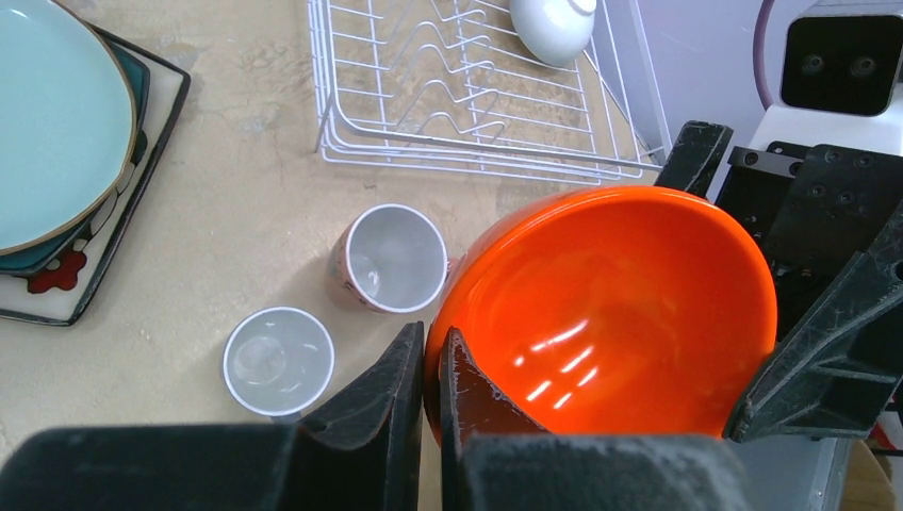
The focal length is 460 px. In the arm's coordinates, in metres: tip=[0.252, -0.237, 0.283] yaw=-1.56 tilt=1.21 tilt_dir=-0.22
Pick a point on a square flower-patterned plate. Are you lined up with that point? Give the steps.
Square flower-patterned plate: at (45, 298)
Going straight down, the gripper lands at: (288, 371)
Error right in the image ≈ -0.152 m
Error up in the image ≈ 0.041 m
Image right, in the arm's axes = (cos(yaw), sin(yaw)) = (cos(-1.56), sin(-1.56)) = (0.011, -1.000)
Image up, in the arm's axes = (-sin(yaw), cos(yaw)) = (1.000, 0.011)
Move = error right × image right + error up × image up = -0.152 × (0.011, -1.000) + 0.041 × (1.000, 0.011) = (0.039, 0.152) m
New position = tip + move = (0.252, -0.237) + (0.039, 0.152) = (0.291, -0.085) m
Length of the move = √(0.039² + 0.152²) = 0.157 m
Lined up (within 0.02 m)? 0.157 ≥ 0.02, so no
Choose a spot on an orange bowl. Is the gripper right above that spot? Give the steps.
Orange bowl: at (609, 303)
Going straight down, the gripper lands at: (288, 371)
Error right in the image ≈ 0.065 m
Error up in the image ≈ 0.014 m
Image right, in the arm's axes = (cos(yaw), sin(yaw)) = (cos(-1.56), sin(-1.56)) = (0.011, -1.000)
Image up, in the arm's axes = (-sin(yaw), cos(yaw)) = (1.000, 0.011)
Move = error right × image right + error up × image up = 0.065 × (0.011, -1.000) + 0.014 × (1.000, 0.011) = (0.015, -0.065) m
New position = tip + move = (0.252, -0.237) + (0.015, -0.065) = (0.267, -0.302) m
Length of the move = √(0.015² + (-0.065)²) = 0.067 m
Lined up (within 0.02 m)? 0.067 ≥ 0.02, so no
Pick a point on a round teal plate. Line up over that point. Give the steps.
Round teal plate: at (67, 103)
Going straight down, the gripper lands at: (288, 371)
Error right in the image ≈ -0.162 m
Error up in the image ≈ 0.167 m
Image right, in the arm's axes = (cos(yaw), sin(yaw)) = (cos(-1.56), sin(-1.56)) = (0.011, -1.000)
Image up, in the arm's axes = (-sin(yaw), cos(yaw)) = (1.000, 0.011)
Move = error right × image right + error up × image up = -0.162 × (0.011, -1.000) + 0.167 × (1.000, 0.011) = (0.165, 0.164) m
New position = tip + move = (0.252, -0.237) + (0.165, 0.164) = (0.417, -0.073) m
Length of the move = √(0.165² + 0.164²) = 0.233 m
Lined up already (within 0.02 m)? 0.233 ≥ 0.02, so no
